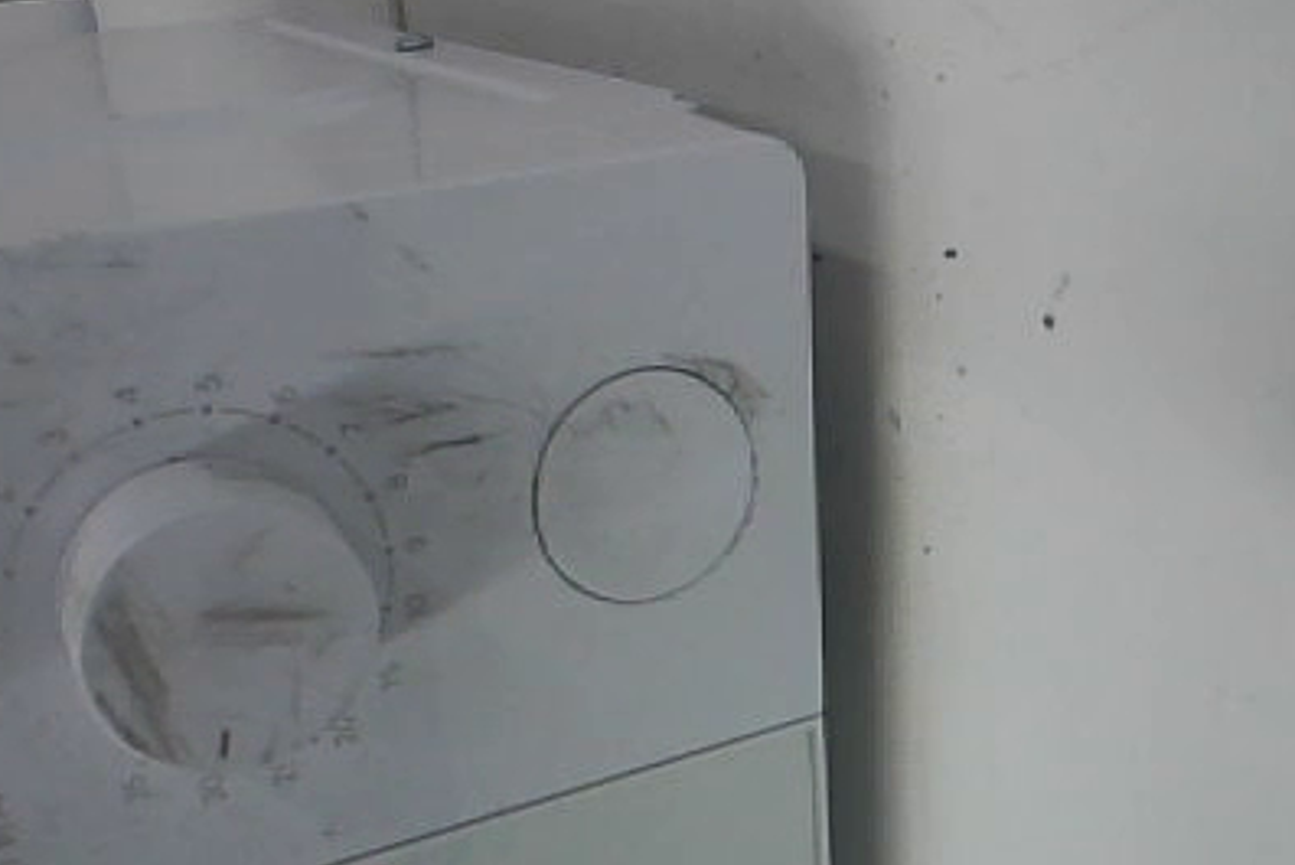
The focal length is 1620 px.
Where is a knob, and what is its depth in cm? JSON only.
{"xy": [213, 589], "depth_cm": 19.7}
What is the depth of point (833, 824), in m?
0.298
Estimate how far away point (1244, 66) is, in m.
0.175
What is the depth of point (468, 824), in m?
0.246
